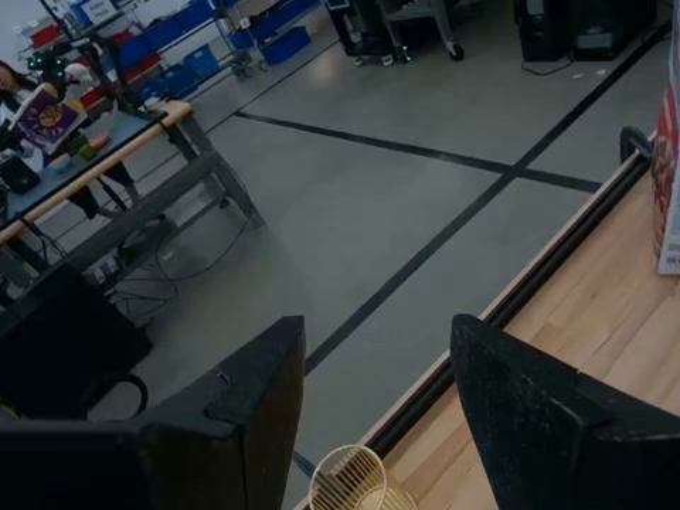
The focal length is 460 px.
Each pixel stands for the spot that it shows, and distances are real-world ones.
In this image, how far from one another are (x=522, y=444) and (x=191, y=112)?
8.906 ft

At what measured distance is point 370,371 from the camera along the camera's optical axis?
1743 millimetres

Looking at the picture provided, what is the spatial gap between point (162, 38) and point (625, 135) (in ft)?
16.65

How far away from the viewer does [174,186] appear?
101.21 inches

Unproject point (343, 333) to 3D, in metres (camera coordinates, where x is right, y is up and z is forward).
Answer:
(0.015, -0.335, 1.956)

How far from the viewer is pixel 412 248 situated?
2.18 meters

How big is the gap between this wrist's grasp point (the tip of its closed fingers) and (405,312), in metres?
1.83

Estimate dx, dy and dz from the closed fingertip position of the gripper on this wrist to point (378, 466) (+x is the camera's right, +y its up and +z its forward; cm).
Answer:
(2.6, -18.2, 32.4)

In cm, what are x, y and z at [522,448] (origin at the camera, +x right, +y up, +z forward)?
(3.0, -3.1, 7.4)

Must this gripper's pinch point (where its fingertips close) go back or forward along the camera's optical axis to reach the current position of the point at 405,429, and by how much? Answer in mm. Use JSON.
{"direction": "forward", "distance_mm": 449}

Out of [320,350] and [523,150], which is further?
[523,150]

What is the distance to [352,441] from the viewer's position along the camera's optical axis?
5.110 feet

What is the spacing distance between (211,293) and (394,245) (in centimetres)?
107.9

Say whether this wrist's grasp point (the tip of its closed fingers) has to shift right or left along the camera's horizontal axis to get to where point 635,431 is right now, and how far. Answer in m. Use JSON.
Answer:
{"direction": "right", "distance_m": 0.026}

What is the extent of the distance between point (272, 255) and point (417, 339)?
1.15 m

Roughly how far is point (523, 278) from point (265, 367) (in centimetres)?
61.8

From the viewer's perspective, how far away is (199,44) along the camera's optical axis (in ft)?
16.93

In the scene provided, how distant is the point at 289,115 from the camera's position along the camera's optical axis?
4.26 m

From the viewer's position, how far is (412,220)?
92.35 inches

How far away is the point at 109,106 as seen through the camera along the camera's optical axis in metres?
2.88

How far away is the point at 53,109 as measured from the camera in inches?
94.92

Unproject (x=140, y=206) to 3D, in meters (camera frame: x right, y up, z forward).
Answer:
(-1.096, 0.269, 2.529)

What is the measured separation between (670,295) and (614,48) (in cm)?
288.6

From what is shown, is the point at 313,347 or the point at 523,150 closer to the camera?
the point at 313,347

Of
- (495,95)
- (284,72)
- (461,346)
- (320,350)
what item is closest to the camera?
(461,346)

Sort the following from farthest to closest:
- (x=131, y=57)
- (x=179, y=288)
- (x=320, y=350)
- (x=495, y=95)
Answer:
(x=131, y=57) > (x=495, y=95) > (x=179, y=288) > (x=320, y=350)

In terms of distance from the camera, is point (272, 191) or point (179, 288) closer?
point (179, 288)
